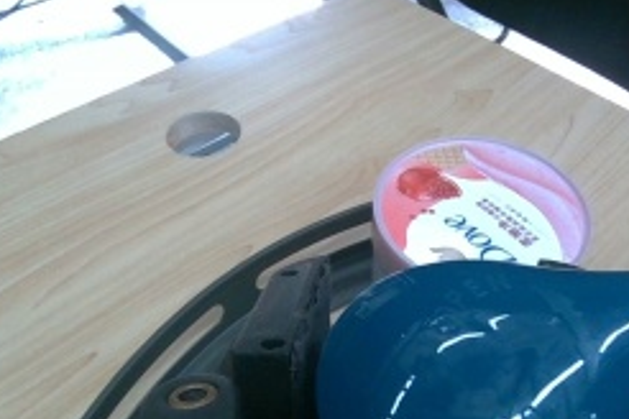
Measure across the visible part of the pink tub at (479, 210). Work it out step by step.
Physical size ≈ 9.3 cm
Edge pixels: (374, 209), (578, 196)
Size in the image = √((578 - 374)² + (209 - 196)²) = 204 px
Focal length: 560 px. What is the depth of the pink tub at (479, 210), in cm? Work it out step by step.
Depth = focal length × physical size / size in the image = 560 × 9.3 / 204 = 25.5 cm
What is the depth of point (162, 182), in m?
0.347
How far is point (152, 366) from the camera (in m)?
0.254
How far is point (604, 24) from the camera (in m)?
1.210
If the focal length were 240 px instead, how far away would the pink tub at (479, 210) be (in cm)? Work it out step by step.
Depth = focal length × physical size / size in the image = 240 × 9.3 / 204 = 10.9 cm
